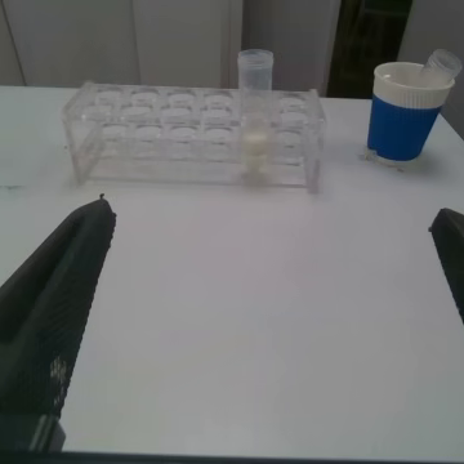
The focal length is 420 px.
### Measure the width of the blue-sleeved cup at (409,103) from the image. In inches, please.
About 2.6 inches

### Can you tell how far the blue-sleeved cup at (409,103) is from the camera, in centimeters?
About 40.5 centimeters

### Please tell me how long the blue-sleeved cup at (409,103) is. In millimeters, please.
About 105 millimeters

